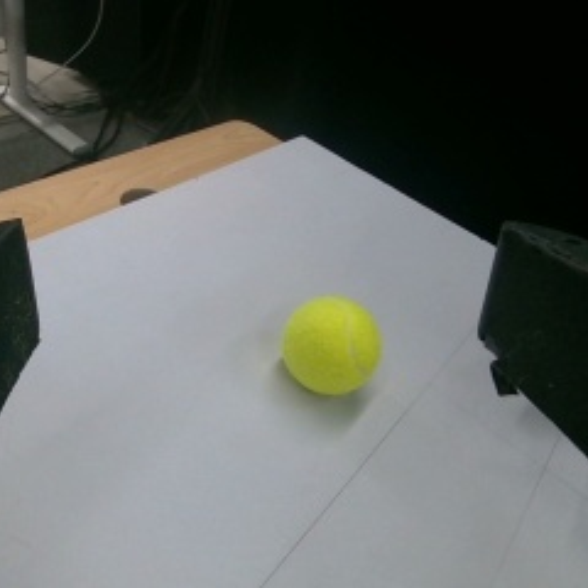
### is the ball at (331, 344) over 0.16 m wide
no

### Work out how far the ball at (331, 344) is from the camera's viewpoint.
333 mm

